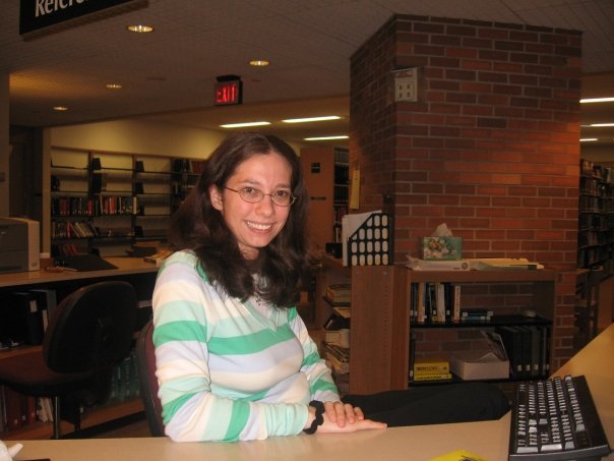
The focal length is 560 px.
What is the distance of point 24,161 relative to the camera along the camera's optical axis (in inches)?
358

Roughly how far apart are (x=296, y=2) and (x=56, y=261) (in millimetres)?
2234

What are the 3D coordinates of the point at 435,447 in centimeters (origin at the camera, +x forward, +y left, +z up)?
(107, -25, -42)

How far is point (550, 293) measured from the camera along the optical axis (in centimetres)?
353

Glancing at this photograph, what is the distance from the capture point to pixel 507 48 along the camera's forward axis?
12.2 feet

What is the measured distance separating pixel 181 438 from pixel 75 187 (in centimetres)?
919

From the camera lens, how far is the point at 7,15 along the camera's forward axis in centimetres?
380

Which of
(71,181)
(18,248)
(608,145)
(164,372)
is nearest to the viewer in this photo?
(164,372)

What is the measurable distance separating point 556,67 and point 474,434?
132 inches

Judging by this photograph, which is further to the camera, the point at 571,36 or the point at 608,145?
the point at 608,145

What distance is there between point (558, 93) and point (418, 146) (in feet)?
3.59

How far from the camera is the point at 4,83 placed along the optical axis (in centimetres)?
539

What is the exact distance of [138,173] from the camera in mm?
10078

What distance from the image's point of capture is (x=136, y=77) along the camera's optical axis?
5676 millimetres

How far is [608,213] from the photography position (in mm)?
11055

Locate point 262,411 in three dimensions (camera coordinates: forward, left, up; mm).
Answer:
(1134, 90, -369)

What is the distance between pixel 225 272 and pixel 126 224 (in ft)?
30.4

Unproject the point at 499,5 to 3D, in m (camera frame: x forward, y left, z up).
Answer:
(3.39, -1.17, 1.37)

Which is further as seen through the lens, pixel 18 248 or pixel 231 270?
pixel 18 248

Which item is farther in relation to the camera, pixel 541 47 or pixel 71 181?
pixel 71 181

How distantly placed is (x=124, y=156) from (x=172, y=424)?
942cm

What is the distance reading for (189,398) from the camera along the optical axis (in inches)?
43.8

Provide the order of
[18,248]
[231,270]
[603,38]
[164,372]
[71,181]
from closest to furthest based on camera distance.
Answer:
[164,372]
[231,270]
[18,248]
[603,38]
[71,181]
